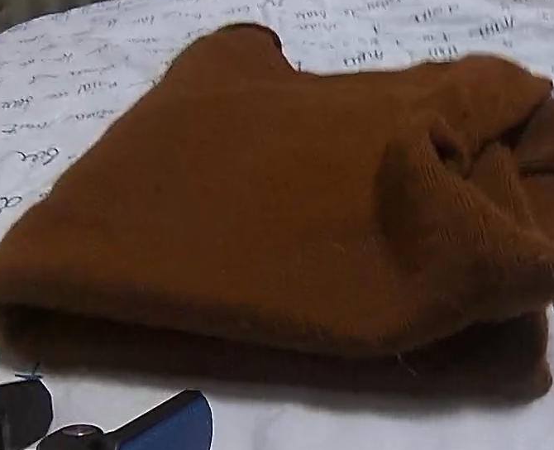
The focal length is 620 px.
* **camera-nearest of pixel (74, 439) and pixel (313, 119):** pixel (74, 439)
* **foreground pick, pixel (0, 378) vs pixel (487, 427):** pixel (487, 427)
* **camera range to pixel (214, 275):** 17.9 centimeters
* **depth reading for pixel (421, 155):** 17.3 centimeters
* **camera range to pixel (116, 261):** 18.6 centimeters
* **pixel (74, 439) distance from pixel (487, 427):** 10.5 centimeters
